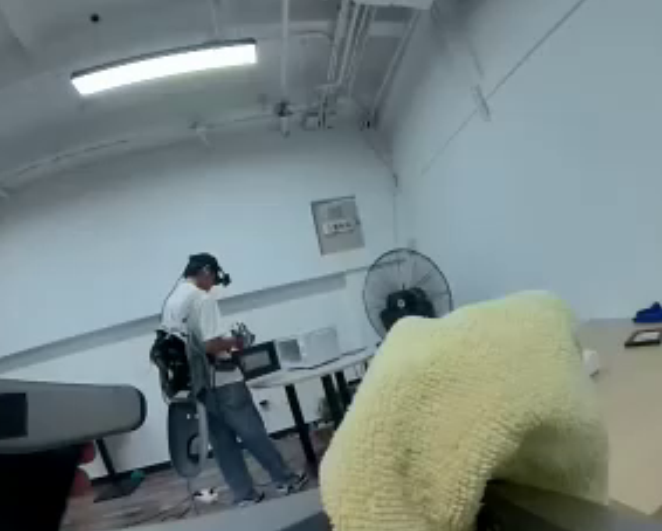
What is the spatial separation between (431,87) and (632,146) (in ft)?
6.06

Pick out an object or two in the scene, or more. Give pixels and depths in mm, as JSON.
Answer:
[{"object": "yellow cloth", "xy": [445, 469], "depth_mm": 72}]

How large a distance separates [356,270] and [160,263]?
6.253 feet

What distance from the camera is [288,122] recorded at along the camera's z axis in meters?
3.66

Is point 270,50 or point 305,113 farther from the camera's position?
point 305,113

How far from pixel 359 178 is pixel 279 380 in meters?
2.31

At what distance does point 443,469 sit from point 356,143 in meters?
4.02

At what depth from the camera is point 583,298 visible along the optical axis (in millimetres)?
1401

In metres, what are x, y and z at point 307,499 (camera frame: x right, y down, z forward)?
(-0.009, 0.059, 0.081)

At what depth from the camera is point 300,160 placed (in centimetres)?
373.8

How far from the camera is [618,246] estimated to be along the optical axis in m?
1.16

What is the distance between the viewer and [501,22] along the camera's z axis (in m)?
1.63

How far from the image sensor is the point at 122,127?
3.15 m

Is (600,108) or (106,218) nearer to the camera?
(600,108)

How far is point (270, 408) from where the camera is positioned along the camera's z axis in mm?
3322

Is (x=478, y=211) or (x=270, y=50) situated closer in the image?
(x=478, y=211)

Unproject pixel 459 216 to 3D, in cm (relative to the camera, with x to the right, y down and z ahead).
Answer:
(94.4, -38.6, 252.6)

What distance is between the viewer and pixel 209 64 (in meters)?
2.18
